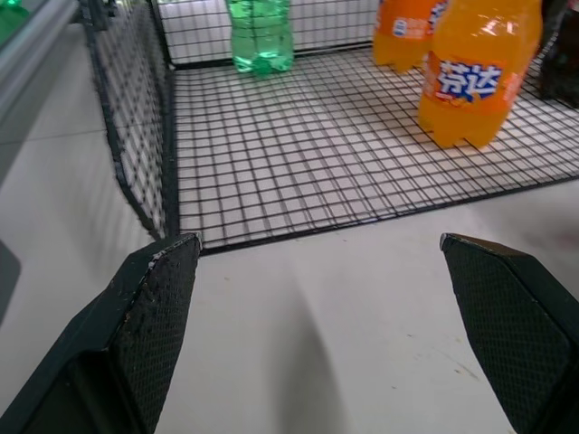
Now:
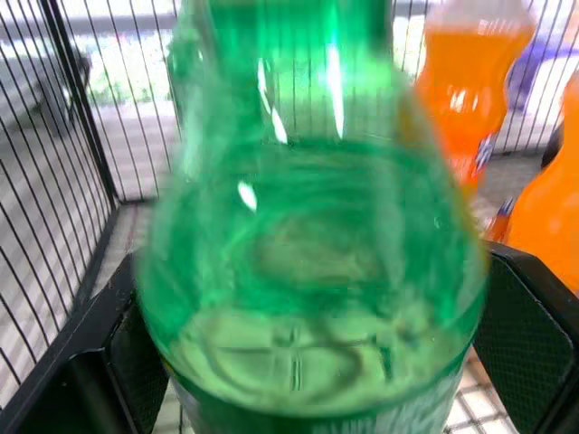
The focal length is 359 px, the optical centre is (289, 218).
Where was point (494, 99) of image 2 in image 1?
out of view
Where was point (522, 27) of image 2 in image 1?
out of view
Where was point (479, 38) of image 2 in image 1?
out of view
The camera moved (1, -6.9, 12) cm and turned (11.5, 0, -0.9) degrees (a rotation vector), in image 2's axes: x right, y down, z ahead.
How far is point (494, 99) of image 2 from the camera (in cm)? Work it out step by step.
In image 1: out of view, so can't triangulate
Depth ≈ 19.7 cm
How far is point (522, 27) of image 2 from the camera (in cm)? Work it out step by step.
In image 1: out of view, so can't triangulate
Depth ≈ 17.7 cm
